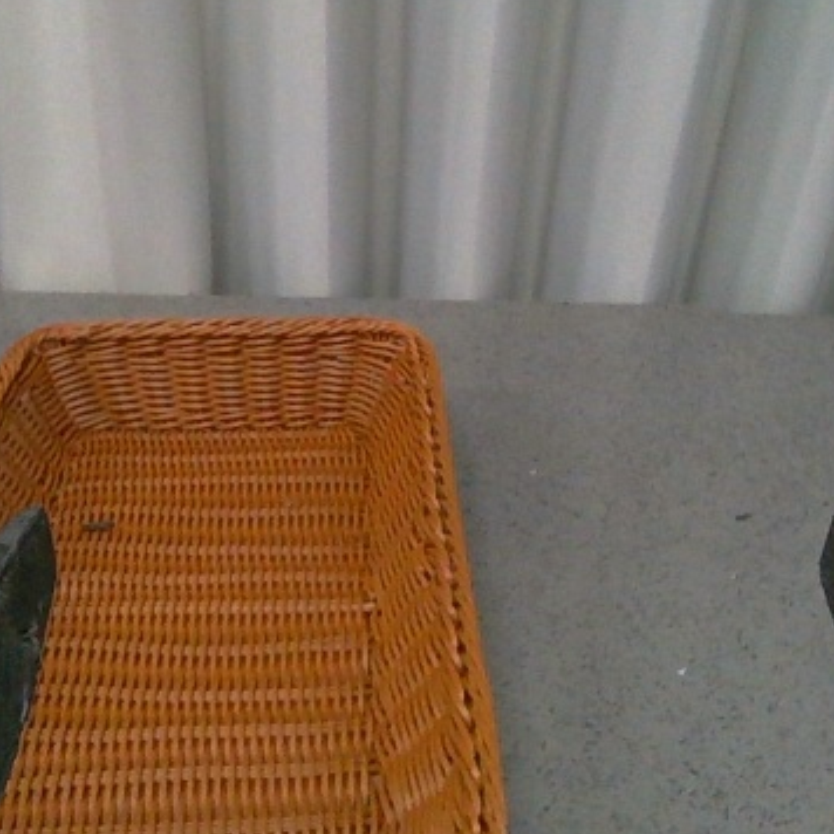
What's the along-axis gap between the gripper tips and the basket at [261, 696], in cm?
19

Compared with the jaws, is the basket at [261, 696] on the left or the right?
left

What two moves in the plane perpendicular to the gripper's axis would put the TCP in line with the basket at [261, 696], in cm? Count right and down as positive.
-4, 27

